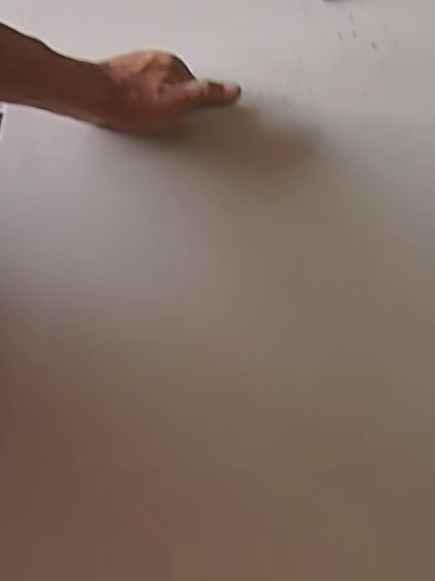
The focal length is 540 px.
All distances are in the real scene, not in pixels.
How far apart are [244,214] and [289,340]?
0.127m

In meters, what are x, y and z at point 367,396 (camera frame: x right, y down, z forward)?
(0.141, 0.094, 0.517)

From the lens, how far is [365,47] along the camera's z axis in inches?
18.83

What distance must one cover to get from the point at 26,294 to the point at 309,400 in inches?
10.76

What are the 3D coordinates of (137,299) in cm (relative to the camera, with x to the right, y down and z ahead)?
(-7.2, 0.4, 50.5)

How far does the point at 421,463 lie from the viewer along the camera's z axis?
1.733 feet

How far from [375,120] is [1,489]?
0.449 m

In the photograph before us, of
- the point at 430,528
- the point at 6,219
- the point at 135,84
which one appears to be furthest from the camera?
the point at 430,528

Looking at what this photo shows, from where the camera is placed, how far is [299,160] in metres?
0.451

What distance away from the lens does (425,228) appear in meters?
0.489

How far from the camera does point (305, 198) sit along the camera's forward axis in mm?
466

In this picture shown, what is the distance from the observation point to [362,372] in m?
0.517

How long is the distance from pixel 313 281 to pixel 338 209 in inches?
2.80

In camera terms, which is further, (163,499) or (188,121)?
(163,499)

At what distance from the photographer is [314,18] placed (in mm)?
487

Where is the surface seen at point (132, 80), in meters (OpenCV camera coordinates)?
(-0.064, -0.160, 0.396)

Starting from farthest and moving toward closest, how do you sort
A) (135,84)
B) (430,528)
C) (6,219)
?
1. (430,528)
2. (6,219)
3. (135,84)

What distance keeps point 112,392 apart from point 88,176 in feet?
0.653

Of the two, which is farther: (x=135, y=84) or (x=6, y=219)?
(x=6, y=219)

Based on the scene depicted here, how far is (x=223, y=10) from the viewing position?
55.4cm

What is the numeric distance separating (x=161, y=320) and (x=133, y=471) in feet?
0.440

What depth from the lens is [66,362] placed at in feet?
1.678
